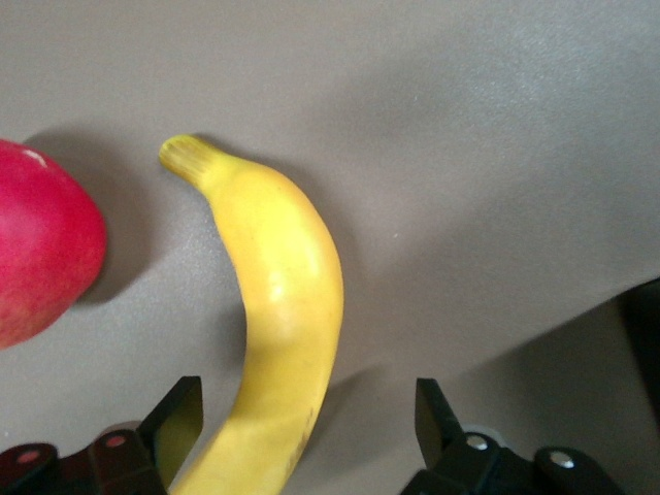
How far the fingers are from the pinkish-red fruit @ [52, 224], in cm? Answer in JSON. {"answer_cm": 11.4}
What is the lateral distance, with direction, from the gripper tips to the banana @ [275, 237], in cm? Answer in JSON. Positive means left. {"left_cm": 1.0}
